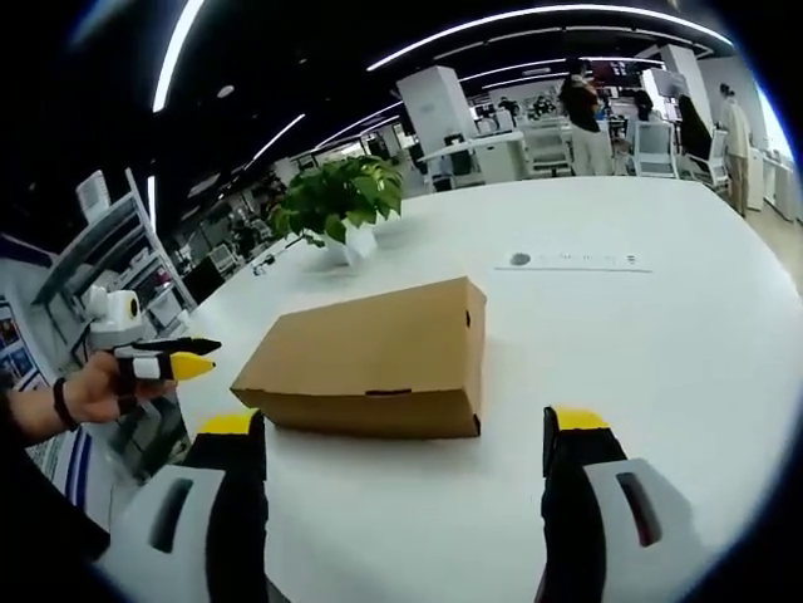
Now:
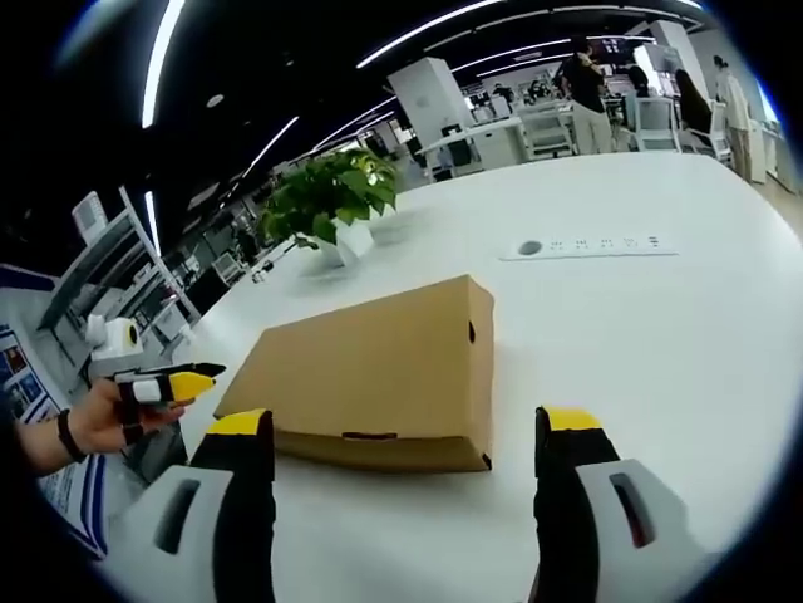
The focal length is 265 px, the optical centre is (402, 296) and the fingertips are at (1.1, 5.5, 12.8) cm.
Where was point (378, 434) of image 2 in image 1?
[393, 390]
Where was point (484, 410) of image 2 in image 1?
[476, 383]
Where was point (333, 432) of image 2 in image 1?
[349, 393]
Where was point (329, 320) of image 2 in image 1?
[337, 310]
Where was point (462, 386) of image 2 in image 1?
[461, 357]
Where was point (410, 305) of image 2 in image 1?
[414, 299]
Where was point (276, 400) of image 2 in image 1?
[287, 375]
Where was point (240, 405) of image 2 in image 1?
[255, 378]
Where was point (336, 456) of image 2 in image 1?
[341, 425]
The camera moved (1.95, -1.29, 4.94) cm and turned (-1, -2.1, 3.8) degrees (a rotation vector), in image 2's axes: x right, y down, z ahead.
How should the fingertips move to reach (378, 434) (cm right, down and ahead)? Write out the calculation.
Same point in image 1: (393, 390)
Lens distortion: too large to triangulate
Depth ≈ 14.0 cm
Right of the camera ≈ -1.4 cm
Down from the camera ≈ 8.0 cm
Offset = (right, down, depth) − fingertips = (-1.4, 8.0, 14.0) − (1.1, 5.5, 12.8) = (-2.5, 2.5, 1.2) cm
If I closed now, would that point be between the fingertips? no
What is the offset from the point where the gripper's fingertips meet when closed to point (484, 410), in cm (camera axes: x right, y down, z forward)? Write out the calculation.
Same point in image 1: (476, 383)
Lens distortion: too large to triangulate
Depth ≈ 15.7 cm
Right of the camera ≈ 5.4 cm
Down from the camera ≈ 7.4 cm
Offset = (right, down, depth) − fingertips = (5.4, 7.4, 15.7) − (1.1, 5.5, 12.8) = (4.3, 1.9, 2.9) cm
If I closed now, would that point be between the fingertips? no
